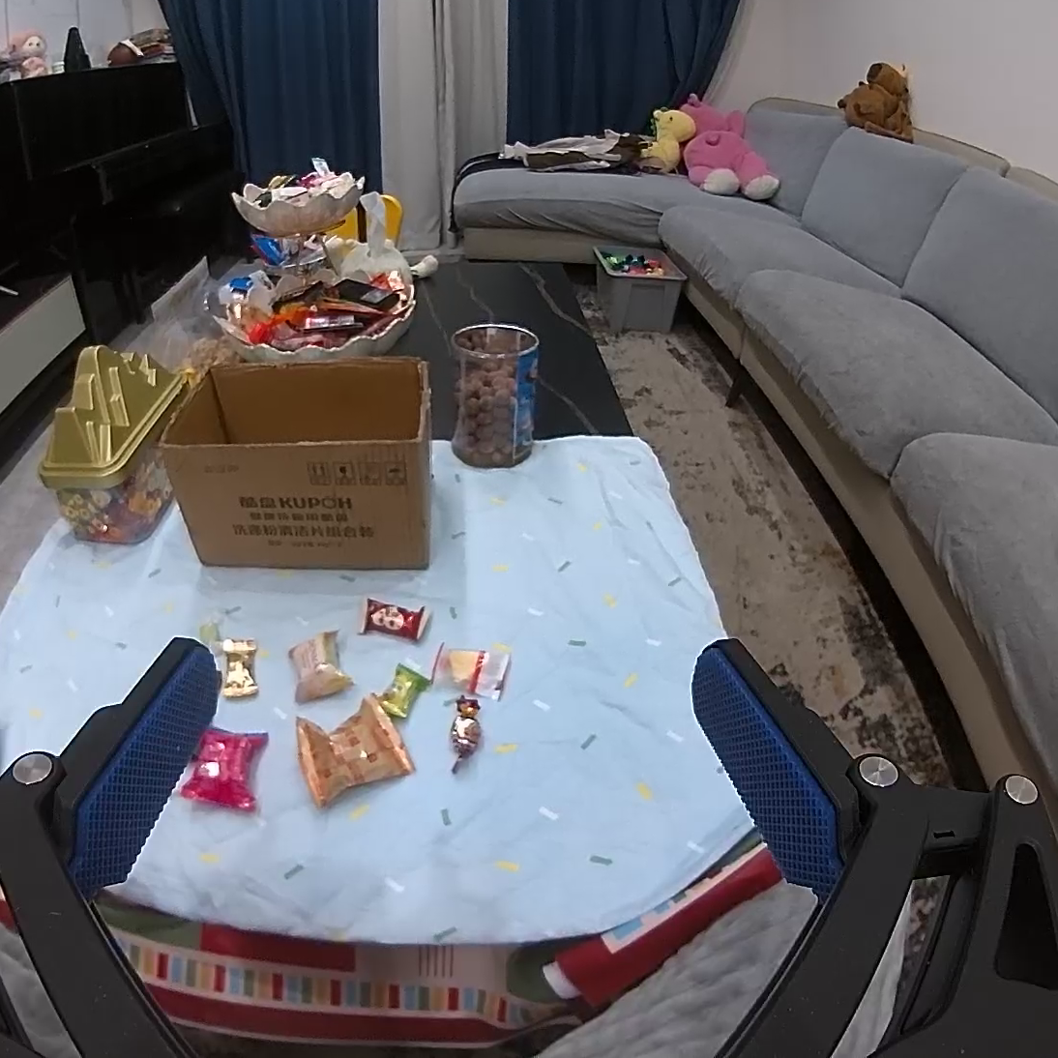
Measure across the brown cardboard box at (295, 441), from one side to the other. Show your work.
True size ≈ 20.4 cm
Edge pixels: (294, 365), (297, 567)
Size in pixels = √((297 − 294)² + (567 − 365)²) = 202 px
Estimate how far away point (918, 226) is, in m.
1.264
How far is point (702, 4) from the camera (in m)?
2.019
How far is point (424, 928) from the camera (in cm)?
29.7
